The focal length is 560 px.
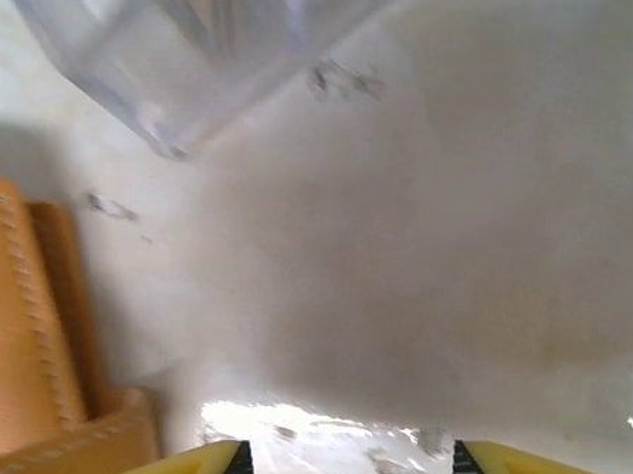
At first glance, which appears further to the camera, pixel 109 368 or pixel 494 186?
pixel 109 368

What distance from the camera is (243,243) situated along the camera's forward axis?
0.109 metres

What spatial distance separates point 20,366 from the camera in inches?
4.25

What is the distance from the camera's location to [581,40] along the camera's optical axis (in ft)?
0.290

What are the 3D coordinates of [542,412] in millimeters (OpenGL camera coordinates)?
(42, -33, -100)

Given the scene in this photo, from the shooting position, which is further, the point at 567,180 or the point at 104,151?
the point at 104,151

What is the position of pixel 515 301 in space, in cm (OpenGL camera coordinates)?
(3.6, -1.2, -9.8)

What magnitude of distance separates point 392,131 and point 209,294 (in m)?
0.048

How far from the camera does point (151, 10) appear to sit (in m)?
0.105

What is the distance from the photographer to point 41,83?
114mm

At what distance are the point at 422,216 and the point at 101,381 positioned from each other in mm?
77

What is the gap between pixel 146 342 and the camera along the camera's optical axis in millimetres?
119

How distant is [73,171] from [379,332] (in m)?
0.069

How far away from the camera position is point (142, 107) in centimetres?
10.9

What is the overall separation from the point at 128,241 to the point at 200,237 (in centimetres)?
1.6

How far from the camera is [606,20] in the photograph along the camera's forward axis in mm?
87

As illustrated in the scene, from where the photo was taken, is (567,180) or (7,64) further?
(7,64)

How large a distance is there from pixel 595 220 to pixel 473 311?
0.026m

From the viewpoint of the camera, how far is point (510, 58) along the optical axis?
92mm

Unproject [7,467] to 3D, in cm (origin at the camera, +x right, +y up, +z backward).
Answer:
(-5.4, -4.0, -9.8)

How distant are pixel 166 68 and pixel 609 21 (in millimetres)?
77
